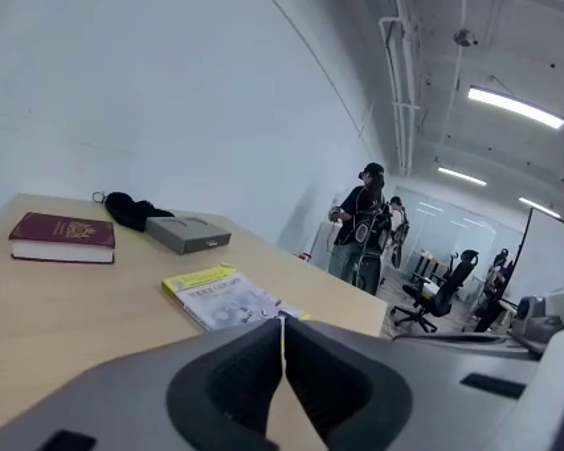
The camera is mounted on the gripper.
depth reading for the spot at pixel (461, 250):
3.83 metres
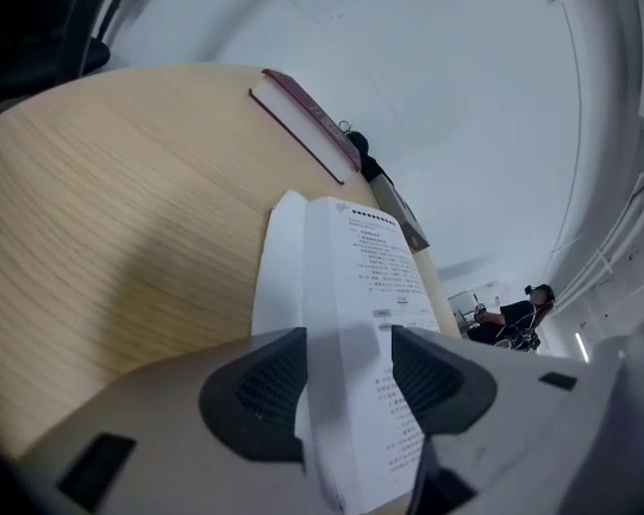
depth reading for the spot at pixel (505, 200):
0.79 metres
